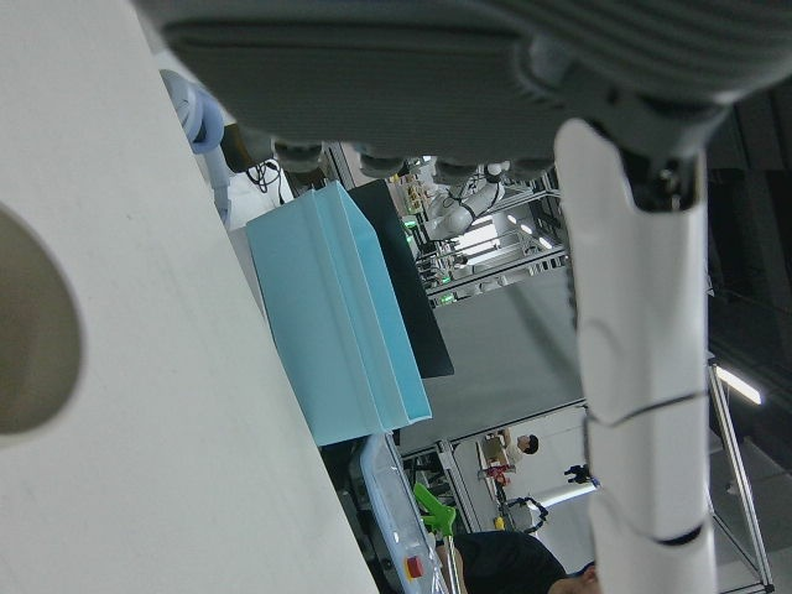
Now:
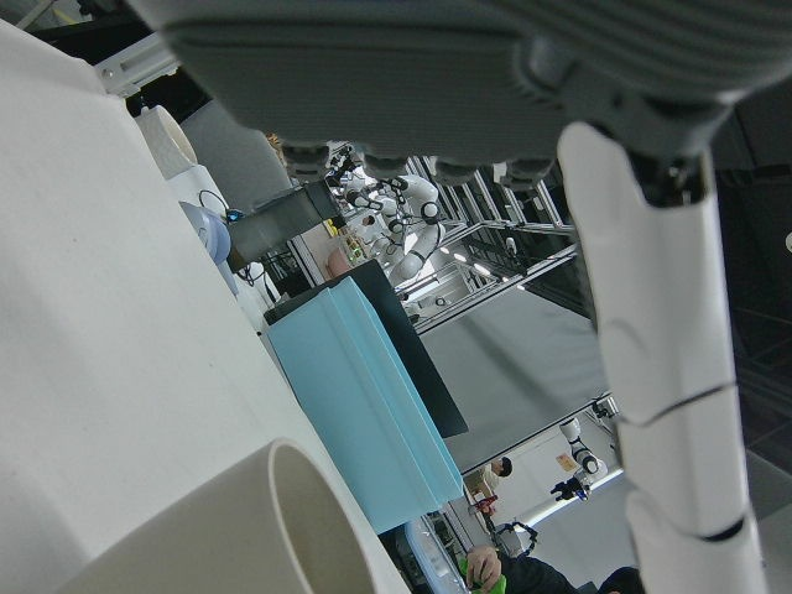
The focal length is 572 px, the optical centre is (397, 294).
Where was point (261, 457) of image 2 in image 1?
out of view
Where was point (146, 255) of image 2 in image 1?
[80, 91]
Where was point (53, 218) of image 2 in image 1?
out of view
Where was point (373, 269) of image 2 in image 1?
[380, 189]
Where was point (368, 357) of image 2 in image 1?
[340, 266]
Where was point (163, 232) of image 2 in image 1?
[120, 81]
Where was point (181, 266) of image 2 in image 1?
[131, 119]
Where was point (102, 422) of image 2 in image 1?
out of view
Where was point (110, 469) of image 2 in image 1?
out of view
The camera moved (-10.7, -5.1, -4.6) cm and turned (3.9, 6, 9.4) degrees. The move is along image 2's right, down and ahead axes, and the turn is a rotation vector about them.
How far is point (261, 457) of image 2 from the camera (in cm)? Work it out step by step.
Same point in image 1: out of view, so can't triangulate
Estimated depth ≈ 18.4 cm
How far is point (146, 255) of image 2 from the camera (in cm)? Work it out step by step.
Same point in image 1: (80, 91)
Lens distortion: small
Corrected for the turn = (80, 91) rotated by (-3.9, -6, -9.4) degrees = (-24, 183)
Disparity in x = -24 - 146 = -170 px
Pixels from centre = -24 - 397 = -421 px
Depth = (focal length × move right - pixels from centre × move ahead) / disparity = (572 × (-10.7) - (-421) × (-4.6)) / (-170) = (-6120.4 - 1936.6) / (-170) = -8057 / (-170) = 47.4 cm
